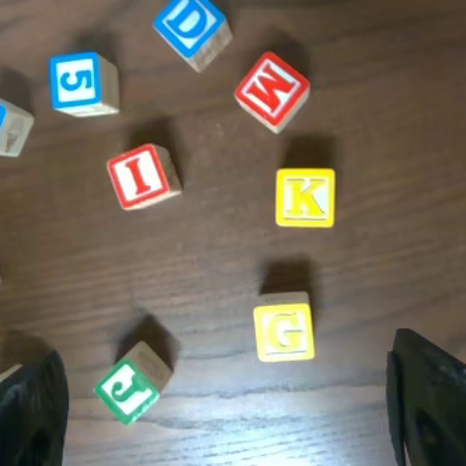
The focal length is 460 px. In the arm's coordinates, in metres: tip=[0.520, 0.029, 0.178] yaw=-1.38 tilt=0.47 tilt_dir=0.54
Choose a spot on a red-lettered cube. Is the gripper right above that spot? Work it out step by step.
Red-lettered cube: pixel (142, 170)
Spot straight below the gripper: (268, 273)
Error right in the picture ≈ -0.069 m
Error up in the picture ≈ 0.060 m
Picture right, in the arm's axes = (cos(yaw), sin(yaw)) = (cos(-1.38), sin(-1.38)) = (0.190, -0.982)
Picture up, in the arm's axes = (-sin(yaw), cos(yaw)) = (0.982, 0.190)
Move = error right * picture right + error up * picture up = -0.069 * (0.190, -0.982) + 0.060 * (0.982, 0.190) = (0.046, 0.079) m
Goal = tip + move = (0.520, 0.029) + (0.046, 0.079) = (0.566, 0.108) m
Length of the move = sqrt(0.046^2 + 0.079^2) = 0.091 m
Lined up (within 0.02 m)? 0.091 >= 0.02, so no
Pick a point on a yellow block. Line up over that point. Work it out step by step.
Yellow block: pixel (305, 185)
Spot straight below the gripper: (268, 273)
Error right in the picture ≈ 0.021 m
Error up in the picture ≈ 0.051 m
Picture right, in the arm's axes = (cos(yaw), sin(yaw)) = (cos(-1.38), sin(-1.38)) = (0.190, -0.982)
Picture up, in the arm's axes = (-sin(yaw), cos(yaw)) = (0.982, 0.190)
Move = error right * picture right + error up * picture up = 0.021 * (0.190, -0.982) + 0.051 * (0.982, 0.190) = (0.054, -0.011) m
Goal = tip + move = (0.520, 0.029) + (0.054, -0.011) = (0.574, 0.018) m
Length of the move = sqrt(0.054^2 + (-0.011)^2) = 0.055 m
Already lined up (within 0.02 m)? 0.055 >= 0.02, so no
